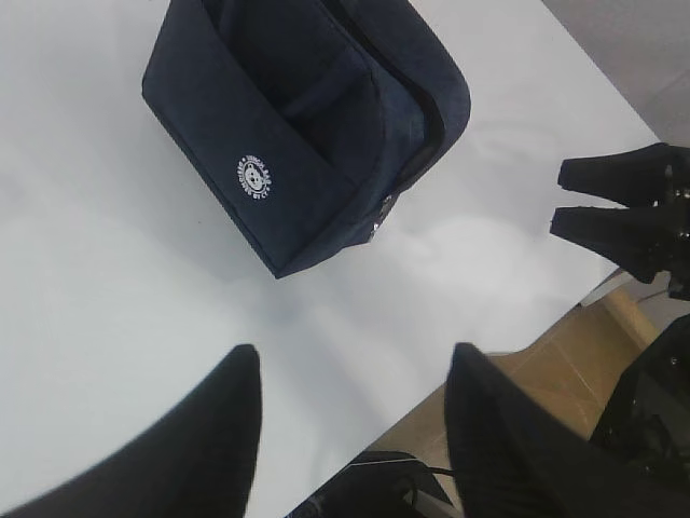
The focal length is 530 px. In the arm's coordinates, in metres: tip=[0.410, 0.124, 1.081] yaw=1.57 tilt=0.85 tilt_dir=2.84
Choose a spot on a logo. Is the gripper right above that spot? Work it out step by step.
Logo: at (253, 179)
Going straight down, the gripper lands at: (212, 459)
Offset right in the image: about 0.004 m
Offset up in the image: about 0.212 m
Image right, in the arm's axes = (cos(yaw), sin(yaw)) = (cos(1.57), sin(1.57)) = (0.001, 1.000)
Image up, in the arm's axes = (-sin(yaw), cos(yaw)) = (-1.000, 0.001)
Move = offset right * image right + offset up * image up = 0.004 * (0.001, 1.000) + 0.212 * (-1.000, 0.001) = (-0.212, 0.004) m
Goal = tip + move = (0.410, 0.124) + (-0.212, 0.004) = (0.198, 0.128) m
Length of the move = sqrt((-0.212)^2 + 0.004^2) = 0.212 m
Lined up (within 0.02 m)? 0.212 >= 0.02, so no
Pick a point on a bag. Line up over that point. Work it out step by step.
Bag: at (303, 120)
Going straight down, the gripper lands at: (212, 459)
Offset right in the image: about 0.028 m
Offset up in the image: about 0.227 m
Image right, in the arm's axes = (cos(yaw), sin(yaw)) = (cos(1.57), sin(1.57)) = (0.001, 1.000)
Image up, in the arm's axes = (-sin(yaw), cos(yaw)) = (-1.000, 0.001)
Move = offset right * image right + offset up * image up = 0.028 * (0.001, 1.000) + 0.227 * (-1.000, 0.001) = (-0.227, 0.028) m
Goal = tip + move = (0.410, 0.124) + (-0.227, 0.028) = (0.183, 0.152) m
Length of the move = sqrt((-0.227)^2 + 0.028^2) = 0.229 m
Lined up already (within 0.02 m)? 0.229 >= 0.02, so no
